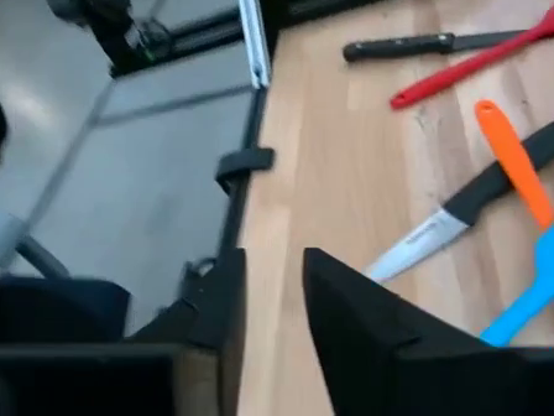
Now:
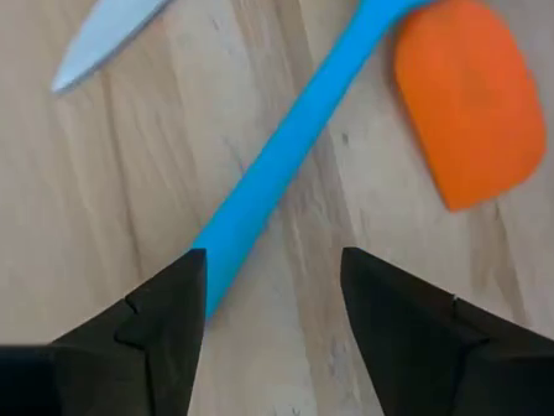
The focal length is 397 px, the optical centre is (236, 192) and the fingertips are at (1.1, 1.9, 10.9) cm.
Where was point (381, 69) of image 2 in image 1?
[550, 323]
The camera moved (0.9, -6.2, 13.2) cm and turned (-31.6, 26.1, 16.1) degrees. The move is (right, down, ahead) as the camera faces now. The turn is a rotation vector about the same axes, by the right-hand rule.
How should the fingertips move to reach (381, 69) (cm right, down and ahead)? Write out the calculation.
Match in image 1: (550, 323)
Lens distortion: too large to triangulate
Depth by eye ≈ 12.2 cm
Right of the camera = (x - centre x) × depth / focal length = (381 - 236) × 12.2 / 397 = 4.5 cm
Down from the camera = (y - centre y) × depth / focal length = (69 - 192) × 12.2 / 397 = -3.8 cm
From the fingertips = (right, down, depth) - fingertips = (4.5, -3.8, 12.2) - (1.1, 1.9, 10.9) = (3.4, -5.7, 1.3) cm
Would the fingertips close on that exact spot? no
